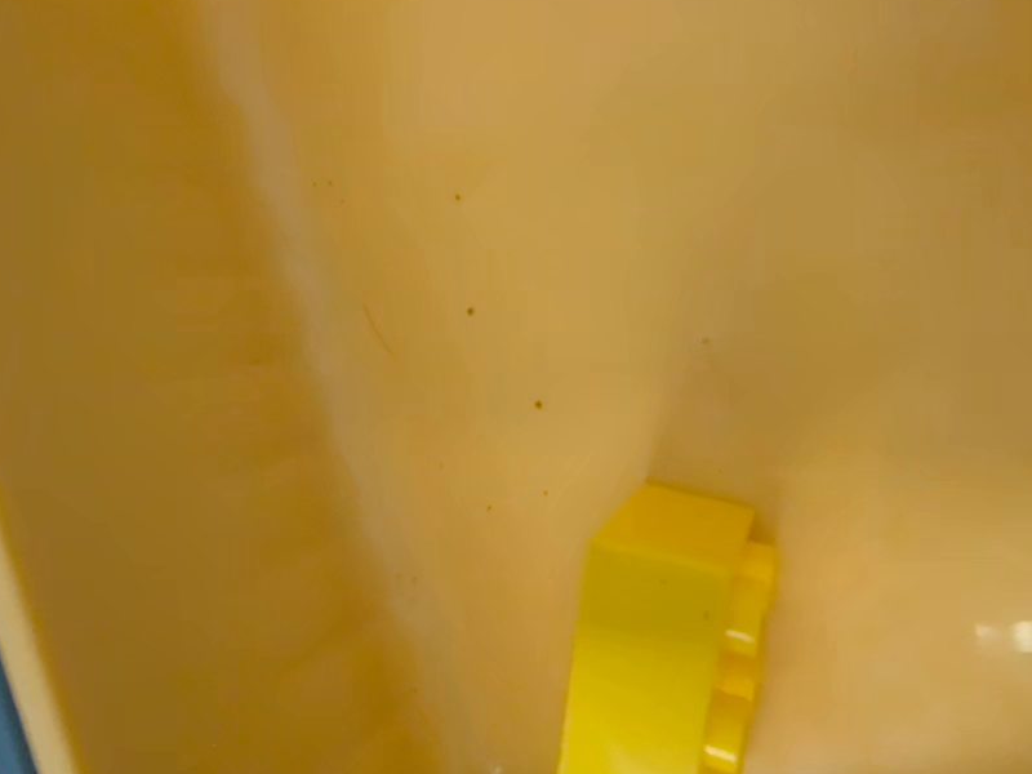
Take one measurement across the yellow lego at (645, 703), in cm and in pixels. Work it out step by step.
True span ≈ 2.5 cm
Opposite edges: (567, 692), (750, 719)
Span in pixels = √((750 − 567)² + (719 − 692)²) = 185 px
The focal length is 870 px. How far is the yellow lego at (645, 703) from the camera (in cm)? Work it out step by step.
Depth = focal length × true span / span in pixels = 870 × 2.5 / 185 = 11.8 cm
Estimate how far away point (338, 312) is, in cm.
15.7
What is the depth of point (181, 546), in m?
0.12
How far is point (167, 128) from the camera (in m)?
0.14
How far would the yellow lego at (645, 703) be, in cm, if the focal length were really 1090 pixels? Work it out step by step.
Depth = focal length × true span / span in pixels = 1090 × 2.5 / 185 = 14.7 cm
